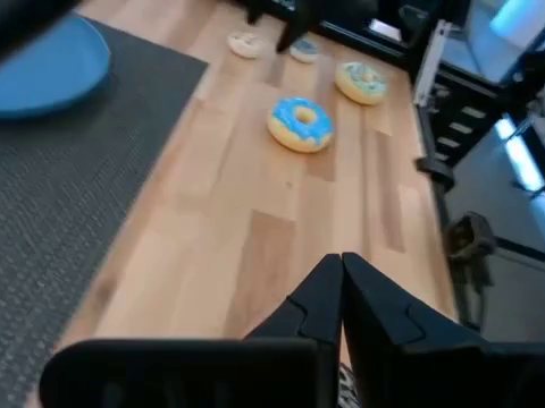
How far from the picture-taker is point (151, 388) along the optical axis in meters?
0.037

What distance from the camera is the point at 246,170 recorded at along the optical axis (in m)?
0.412

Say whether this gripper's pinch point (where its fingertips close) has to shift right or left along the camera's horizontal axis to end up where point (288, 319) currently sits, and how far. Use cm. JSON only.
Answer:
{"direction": "left", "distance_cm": 1.8}

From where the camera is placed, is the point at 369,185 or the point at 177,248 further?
the point at 369,185

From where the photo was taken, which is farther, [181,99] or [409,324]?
[181,99]

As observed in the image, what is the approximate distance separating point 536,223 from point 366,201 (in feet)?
6.951

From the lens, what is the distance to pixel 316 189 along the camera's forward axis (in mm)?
425

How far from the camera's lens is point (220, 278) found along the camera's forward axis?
1.063ft

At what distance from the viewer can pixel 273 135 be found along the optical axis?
0.461m

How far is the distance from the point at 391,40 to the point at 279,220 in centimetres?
52.7

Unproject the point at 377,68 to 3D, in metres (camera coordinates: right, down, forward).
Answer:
(0.196, -0.252, 0.668)

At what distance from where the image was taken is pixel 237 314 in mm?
308

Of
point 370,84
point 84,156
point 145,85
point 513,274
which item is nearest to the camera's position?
point 84,156

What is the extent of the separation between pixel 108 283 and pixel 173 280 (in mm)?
47

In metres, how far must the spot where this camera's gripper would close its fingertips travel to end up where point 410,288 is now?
0.303

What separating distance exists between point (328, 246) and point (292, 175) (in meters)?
0.099

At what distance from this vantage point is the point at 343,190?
0.437m

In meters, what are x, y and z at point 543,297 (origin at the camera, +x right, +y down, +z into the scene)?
(1.310, 0.454, 1.639)

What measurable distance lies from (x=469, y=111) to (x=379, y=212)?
0.455 m

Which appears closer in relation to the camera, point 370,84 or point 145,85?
point 145,85

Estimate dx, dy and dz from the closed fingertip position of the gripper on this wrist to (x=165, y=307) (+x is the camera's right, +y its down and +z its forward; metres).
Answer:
(-0.104, 0.061, 0.187)

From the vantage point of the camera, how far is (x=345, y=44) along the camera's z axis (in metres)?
0.680

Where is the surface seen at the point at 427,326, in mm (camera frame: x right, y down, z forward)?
(27, 21, 61)

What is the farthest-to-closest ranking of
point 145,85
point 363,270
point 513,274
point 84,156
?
1. point 513,274
2. point 145,85
3. point 84,156
4. point 363,270

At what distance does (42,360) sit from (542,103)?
90.2cm

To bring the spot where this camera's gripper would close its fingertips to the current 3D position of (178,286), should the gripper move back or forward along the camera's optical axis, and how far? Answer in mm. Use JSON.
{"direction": "forward", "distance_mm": 202}

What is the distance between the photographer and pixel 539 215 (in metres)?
2.057
